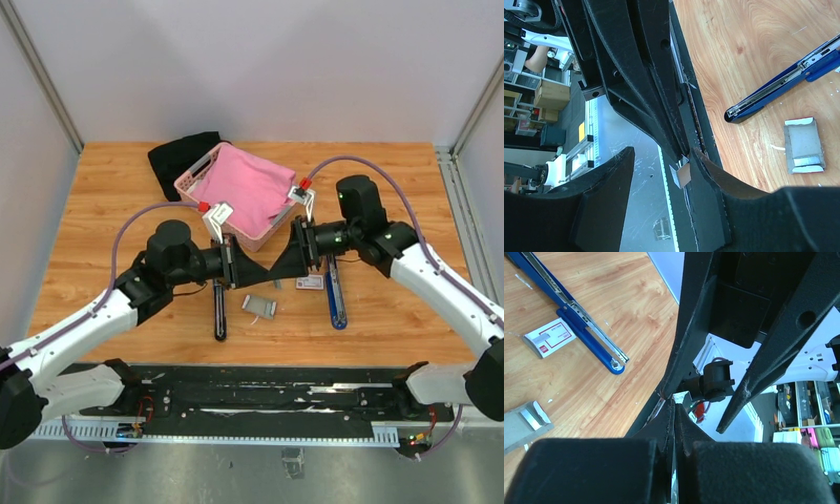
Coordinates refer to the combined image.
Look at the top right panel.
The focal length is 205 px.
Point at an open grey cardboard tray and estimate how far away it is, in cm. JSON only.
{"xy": [804, 145], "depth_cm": 29.7}
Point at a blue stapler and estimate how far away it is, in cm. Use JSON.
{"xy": [777, 86], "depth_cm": 32.1}
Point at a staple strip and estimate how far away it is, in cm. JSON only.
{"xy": [682, 175], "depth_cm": 14.8}
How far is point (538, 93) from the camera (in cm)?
382.3
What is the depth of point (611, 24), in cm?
11.4
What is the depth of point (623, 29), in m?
0.118
